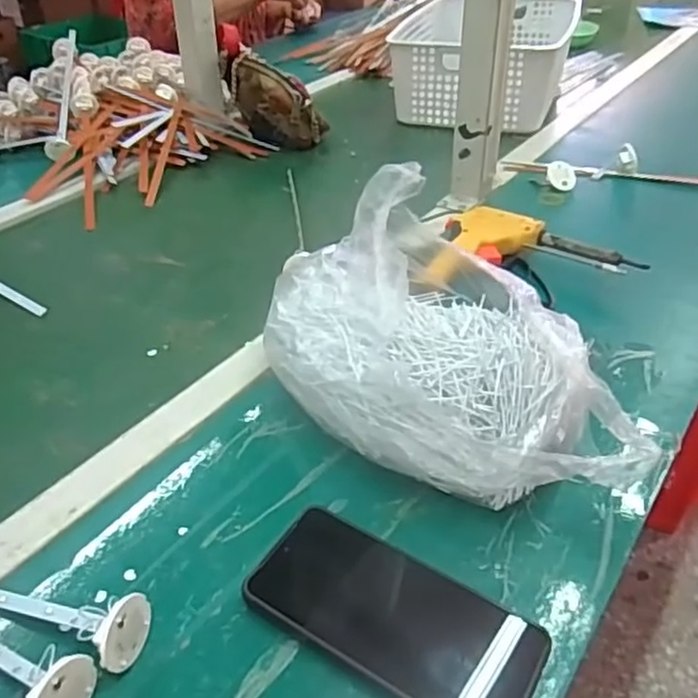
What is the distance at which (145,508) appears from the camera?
0.458 meters

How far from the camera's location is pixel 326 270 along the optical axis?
1.744 feet

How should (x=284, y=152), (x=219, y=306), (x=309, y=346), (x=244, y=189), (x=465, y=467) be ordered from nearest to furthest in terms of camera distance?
(x=465, y=467), (x=309, y=346), (x=219, y=306), (x=244, y=189), (x=284, y=152)

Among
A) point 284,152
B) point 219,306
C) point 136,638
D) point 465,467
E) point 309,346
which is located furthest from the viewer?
point 284,152

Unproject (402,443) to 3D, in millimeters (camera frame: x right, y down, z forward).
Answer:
(35, 62, 453)

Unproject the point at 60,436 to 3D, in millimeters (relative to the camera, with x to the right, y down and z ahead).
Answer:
(-224, 68, 529)

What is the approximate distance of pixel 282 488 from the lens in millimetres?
481

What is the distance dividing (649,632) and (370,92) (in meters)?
1.078

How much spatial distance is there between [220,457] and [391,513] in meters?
0.134

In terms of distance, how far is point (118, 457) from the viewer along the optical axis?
1.649 feet

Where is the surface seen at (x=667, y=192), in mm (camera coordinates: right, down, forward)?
(406, -200, 877)

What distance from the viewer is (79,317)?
0.662m

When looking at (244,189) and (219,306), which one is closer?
(219,306)

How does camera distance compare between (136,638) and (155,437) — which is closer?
(136,638)

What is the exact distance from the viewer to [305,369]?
49.0 centimetres

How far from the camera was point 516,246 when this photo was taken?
694 mm

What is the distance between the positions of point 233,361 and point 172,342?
7.9 centimetres

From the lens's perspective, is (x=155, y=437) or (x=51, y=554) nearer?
(x=51, y=554)

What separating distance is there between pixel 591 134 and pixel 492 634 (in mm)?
867

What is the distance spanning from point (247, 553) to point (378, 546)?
83mm

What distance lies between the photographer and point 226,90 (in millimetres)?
1021

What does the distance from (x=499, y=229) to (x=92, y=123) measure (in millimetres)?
628

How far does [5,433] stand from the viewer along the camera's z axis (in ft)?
1.758
